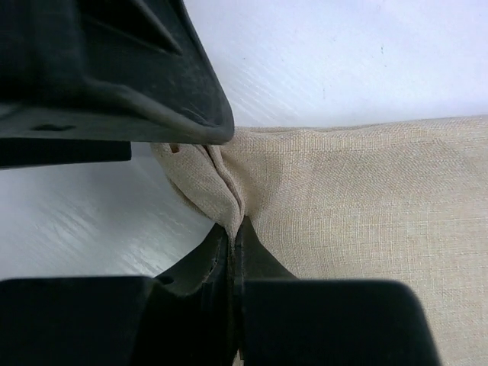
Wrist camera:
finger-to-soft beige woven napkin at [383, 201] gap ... 8 cm.
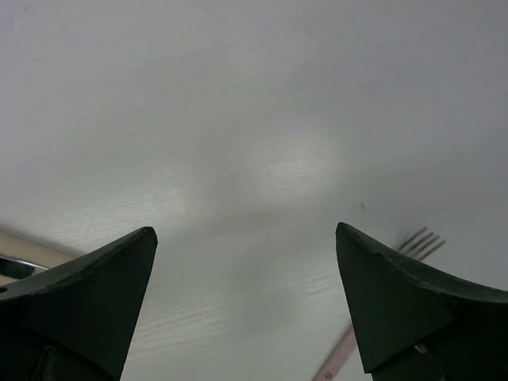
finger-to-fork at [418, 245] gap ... 21 cm.
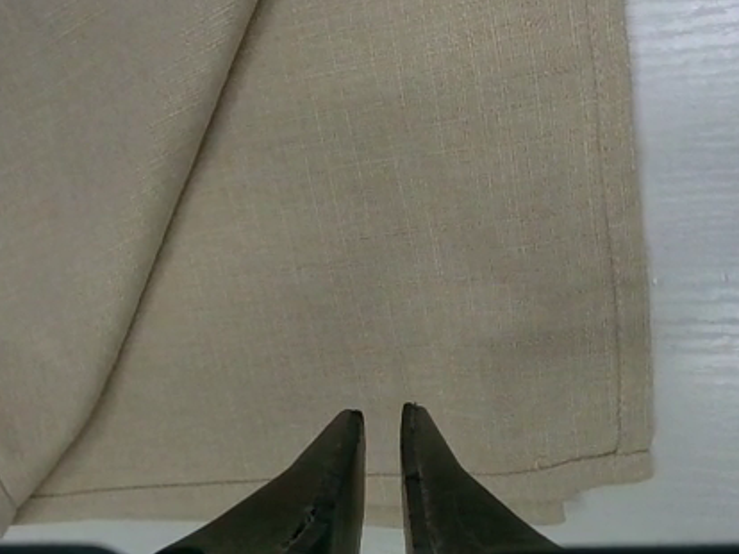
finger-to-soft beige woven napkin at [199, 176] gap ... 11 cm.
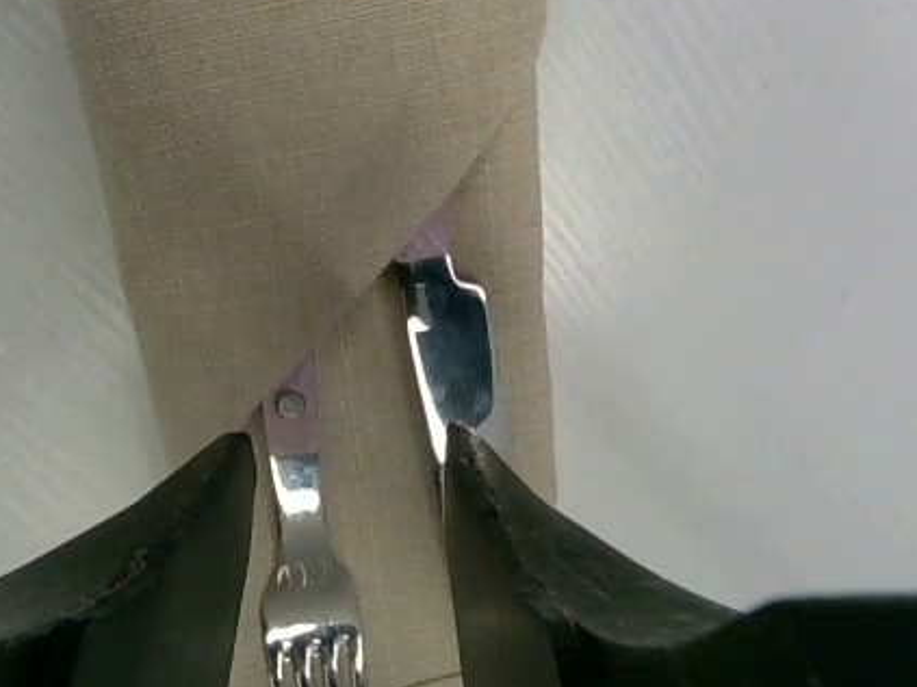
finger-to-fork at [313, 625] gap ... 7 cm.
